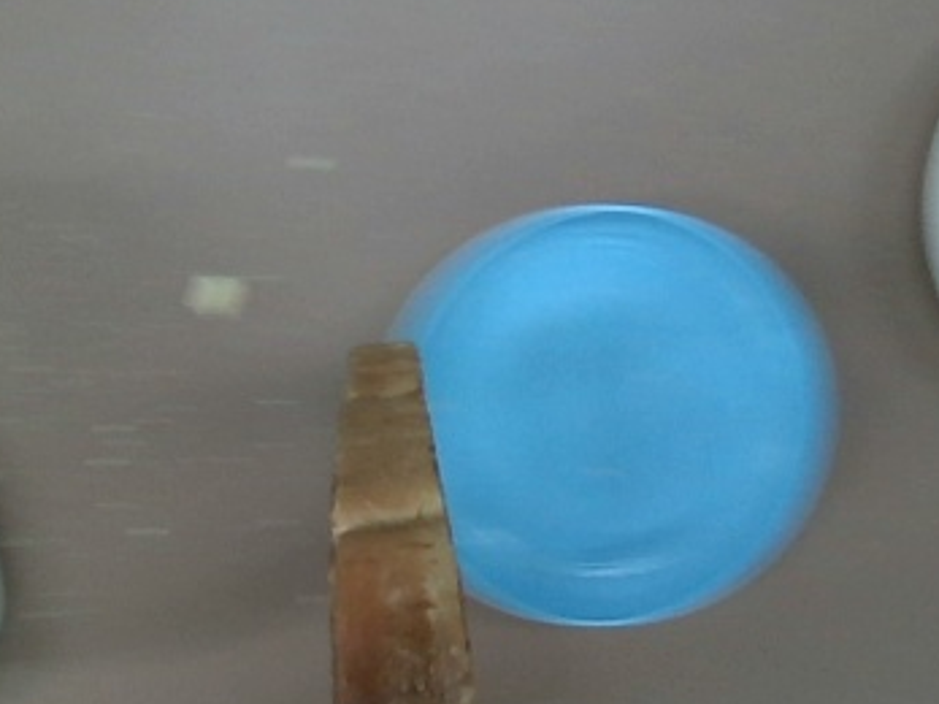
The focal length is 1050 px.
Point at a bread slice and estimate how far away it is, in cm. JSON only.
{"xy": [396, 605], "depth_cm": 13.9}
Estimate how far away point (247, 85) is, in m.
0.461
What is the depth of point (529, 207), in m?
0.474
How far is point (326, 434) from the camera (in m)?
0.501
